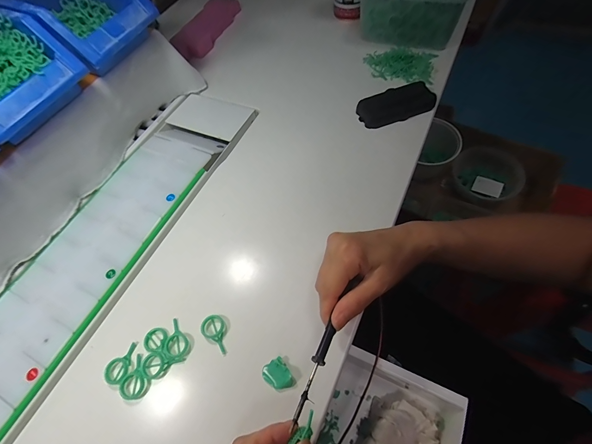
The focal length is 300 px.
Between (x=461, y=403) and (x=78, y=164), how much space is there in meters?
0.53

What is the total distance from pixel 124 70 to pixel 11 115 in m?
0.15

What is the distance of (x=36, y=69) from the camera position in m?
0.32

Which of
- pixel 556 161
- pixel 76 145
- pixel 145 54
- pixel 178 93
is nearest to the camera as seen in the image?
pixel 76 145

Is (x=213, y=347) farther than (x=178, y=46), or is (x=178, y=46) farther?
(x=213, y=347)

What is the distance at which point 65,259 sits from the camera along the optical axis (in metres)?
0.36

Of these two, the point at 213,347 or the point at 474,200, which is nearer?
the point at 474,200

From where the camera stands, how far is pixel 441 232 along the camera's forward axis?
29.2 cm

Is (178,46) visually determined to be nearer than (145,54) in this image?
No

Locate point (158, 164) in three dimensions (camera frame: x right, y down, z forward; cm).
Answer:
(-19.6, -8.2, 42.3)

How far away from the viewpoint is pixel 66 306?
1.080 ft

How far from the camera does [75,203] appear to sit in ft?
1.31

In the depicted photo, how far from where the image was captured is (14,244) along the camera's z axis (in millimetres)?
349

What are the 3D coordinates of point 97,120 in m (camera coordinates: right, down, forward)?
(-0.264, -0.135, 0.393)

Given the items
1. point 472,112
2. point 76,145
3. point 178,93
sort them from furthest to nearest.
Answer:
point 472,112, point 178,93, point 76,145

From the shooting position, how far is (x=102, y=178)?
0.42m

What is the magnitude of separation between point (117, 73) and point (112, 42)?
0.04 m

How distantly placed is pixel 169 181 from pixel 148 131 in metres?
0.13

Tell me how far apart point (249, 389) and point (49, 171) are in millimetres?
584

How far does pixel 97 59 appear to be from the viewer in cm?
34.7

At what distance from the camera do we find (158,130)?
47.2 centimetres

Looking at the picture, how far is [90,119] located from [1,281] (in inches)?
8.75

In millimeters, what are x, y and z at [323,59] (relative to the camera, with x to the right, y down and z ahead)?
(57, -329, 600)
